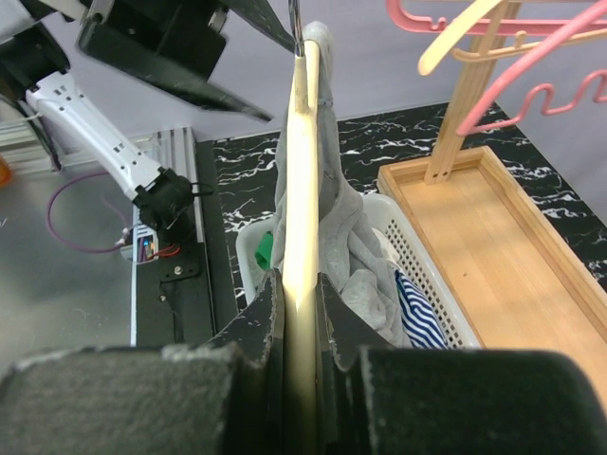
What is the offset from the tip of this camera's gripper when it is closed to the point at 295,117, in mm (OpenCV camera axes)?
(-3, -68, 10)

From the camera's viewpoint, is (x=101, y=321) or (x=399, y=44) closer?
(x=101, y=321)

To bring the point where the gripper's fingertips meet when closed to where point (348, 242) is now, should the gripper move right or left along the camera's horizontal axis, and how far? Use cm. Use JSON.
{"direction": "right", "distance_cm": 4.7}

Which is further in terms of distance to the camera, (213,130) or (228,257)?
(213,130)

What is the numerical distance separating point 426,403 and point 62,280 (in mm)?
760

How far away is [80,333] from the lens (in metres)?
0.59

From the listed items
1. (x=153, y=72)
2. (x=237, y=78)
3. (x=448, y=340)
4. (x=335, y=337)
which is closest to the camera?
(x=335, y=337)

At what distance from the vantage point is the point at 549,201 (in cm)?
73.3

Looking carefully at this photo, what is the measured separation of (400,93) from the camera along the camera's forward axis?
0.92m

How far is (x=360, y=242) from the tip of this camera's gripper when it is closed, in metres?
0.27

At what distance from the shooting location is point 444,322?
50.8cm

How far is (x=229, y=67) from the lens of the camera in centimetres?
78.3

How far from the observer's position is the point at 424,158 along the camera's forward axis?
73.2 cm

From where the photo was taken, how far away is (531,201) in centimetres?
67.4

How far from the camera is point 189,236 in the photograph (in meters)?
0.67

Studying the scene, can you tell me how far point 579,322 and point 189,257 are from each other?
65.0 cm

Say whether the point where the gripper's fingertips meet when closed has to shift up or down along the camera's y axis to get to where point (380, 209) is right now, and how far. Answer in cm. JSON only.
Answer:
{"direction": "up", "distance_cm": 5.7}

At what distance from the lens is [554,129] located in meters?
0.77

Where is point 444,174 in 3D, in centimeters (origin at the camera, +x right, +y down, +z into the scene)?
(27.4, -11.3, 74.0)

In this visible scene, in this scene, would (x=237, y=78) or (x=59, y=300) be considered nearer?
(x=59, y=300)

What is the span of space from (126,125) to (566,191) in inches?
37.70

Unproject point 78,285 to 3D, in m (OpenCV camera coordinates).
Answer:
(-0.398, 0.094, 0.640)

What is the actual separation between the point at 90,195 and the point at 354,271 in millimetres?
625

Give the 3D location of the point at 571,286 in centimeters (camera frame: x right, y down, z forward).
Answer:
(43.5, 9.1, 60.4)

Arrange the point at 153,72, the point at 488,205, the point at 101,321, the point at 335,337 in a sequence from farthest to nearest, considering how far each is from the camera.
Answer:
the point at 488,205
the point at 101,321
the point at 153,72
the point at 335,337

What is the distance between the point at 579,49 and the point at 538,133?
179 mm

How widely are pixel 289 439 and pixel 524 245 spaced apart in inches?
27.38
